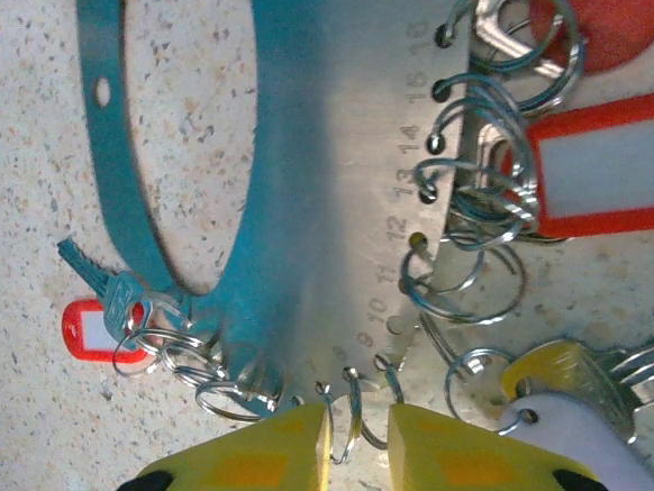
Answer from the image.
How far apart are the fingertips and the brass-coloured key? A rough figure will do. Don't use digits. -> five centimetres
